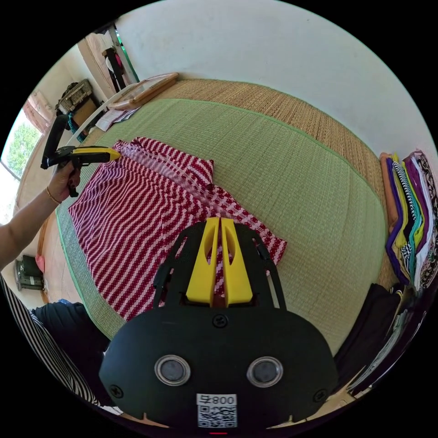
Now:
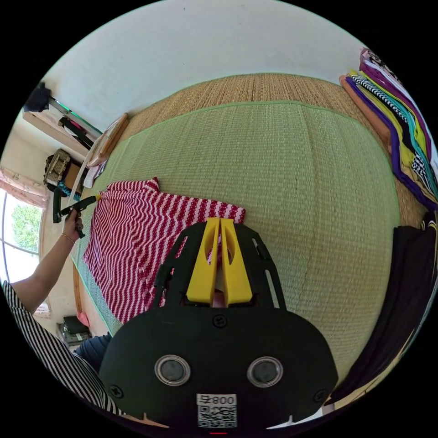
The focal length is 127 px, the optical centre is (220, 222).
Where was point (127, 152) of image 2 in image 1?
[169, 113]
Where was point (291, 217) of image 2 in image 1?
[321, 254]
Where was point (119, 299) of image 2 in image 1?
[115, 277]
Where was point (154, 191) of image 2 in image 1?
[209, 175]
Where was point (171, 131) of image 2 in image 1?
[235, 120]
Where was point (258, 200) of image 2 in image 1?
[305, 232]
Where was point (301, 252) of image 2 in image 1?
[319, 280]
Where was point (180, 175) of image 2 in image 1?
[241, 174]
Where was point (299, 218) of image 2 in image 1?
[325, 256]
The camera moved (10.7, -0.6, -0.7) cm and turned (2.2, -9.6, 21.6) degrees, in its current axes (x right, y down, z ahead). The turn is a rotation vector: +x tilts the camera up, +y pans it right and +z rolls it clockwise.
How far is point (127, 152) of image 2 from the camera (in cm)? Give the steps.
Same point in image 1: (169, 113)
Lens distortion: too large to triangulate
Estimated depth ≈ 32.2 cm
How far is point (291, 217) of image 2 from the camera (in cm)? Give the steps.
Same point in image 1: (321, 254)
Lens distortion: too large to triangulate
Estimated depth ≈ 13.5 cm
